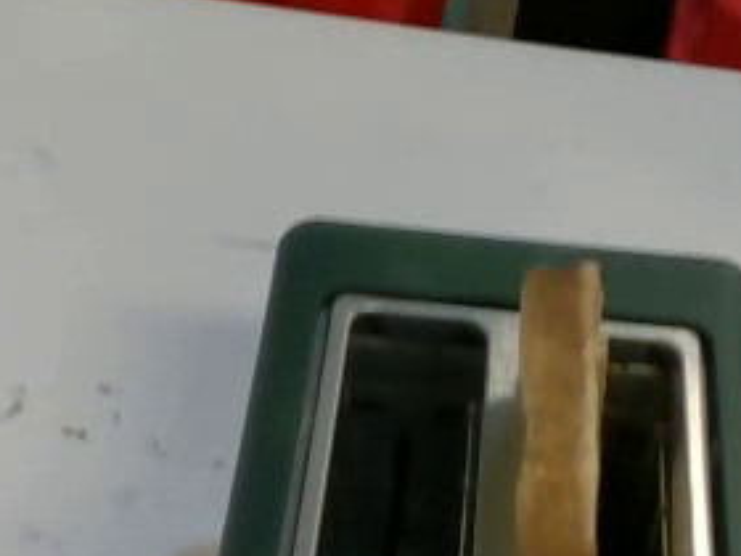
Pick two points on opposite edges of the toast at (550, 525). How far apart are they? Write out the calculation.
True span ≈ 1.5 cm
Opposite edges: (517, 525), (594, 525)
Apparent span = 594 - 517 = 77 px
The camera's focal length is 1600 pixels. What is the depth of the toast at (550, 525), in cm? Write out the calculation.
Depth = focal length · true span / apparent span = 1600 · 1.5 / 77 = 31.2 cm
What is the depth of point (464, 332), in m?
0.402
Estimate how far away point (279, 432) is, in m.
0.379
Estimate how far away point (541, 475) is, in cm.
30.8
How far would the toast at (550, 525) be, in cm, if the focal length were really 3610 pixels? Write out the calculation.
Depth = focal length · true span / apparent span = 3610 · 1.5 / 77 = 70.3 cm
